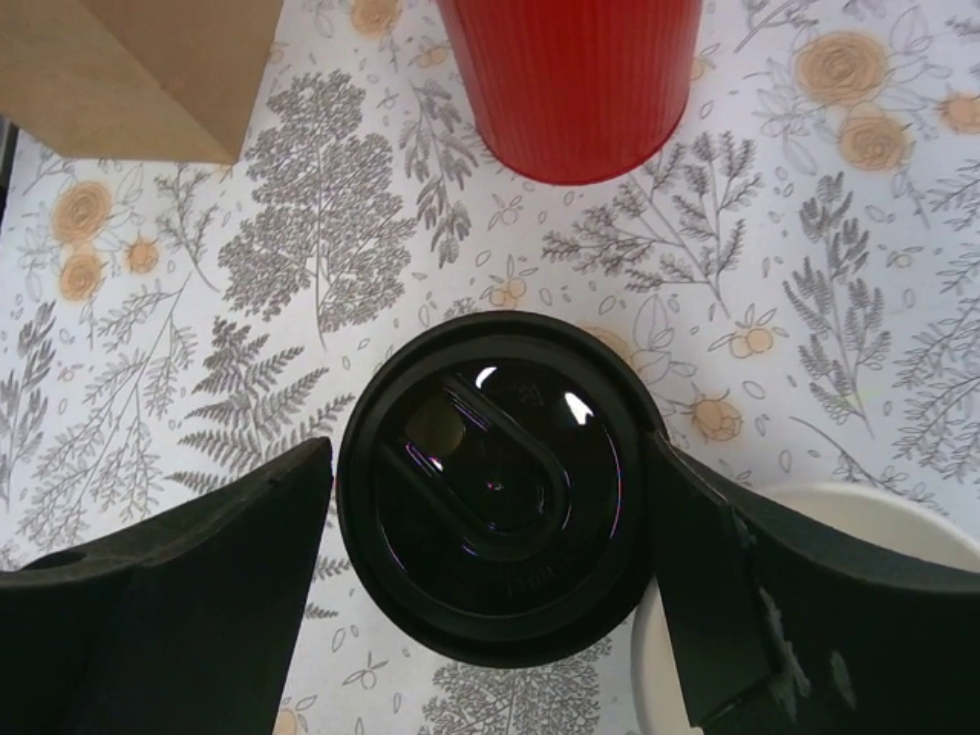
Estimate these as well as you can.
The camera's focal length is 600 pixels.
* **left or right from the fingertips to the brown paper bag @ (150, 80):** left
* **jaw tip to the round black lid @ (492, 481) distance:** 0.4 in
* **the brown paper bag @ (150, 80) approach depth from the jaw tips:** 7.5 in
